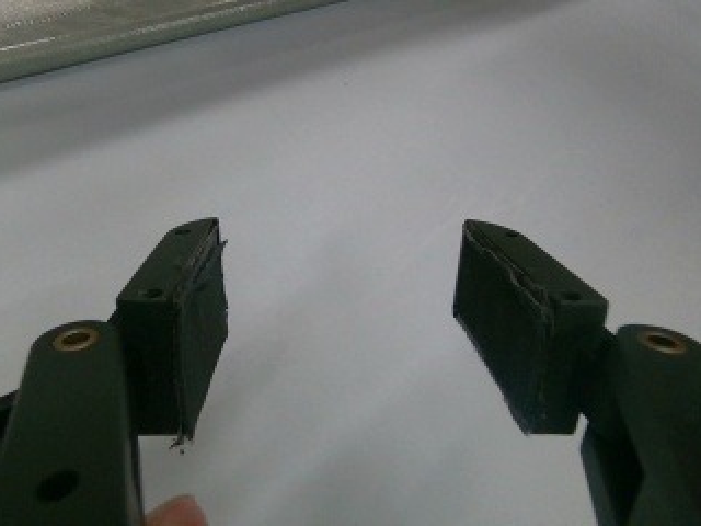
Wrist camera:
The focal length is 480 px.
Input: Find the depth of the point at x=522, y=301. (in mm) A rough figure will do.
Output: 83 mm
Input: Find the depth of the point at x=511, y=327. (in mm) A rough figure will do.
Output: 87 mm
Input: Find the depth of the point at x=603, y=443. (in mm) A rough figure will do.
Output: 72 mm
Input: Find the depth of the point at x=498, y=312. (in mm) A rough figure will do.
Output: 91 mm
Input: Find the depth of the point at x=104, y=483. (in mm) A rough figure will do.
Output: 47 mm
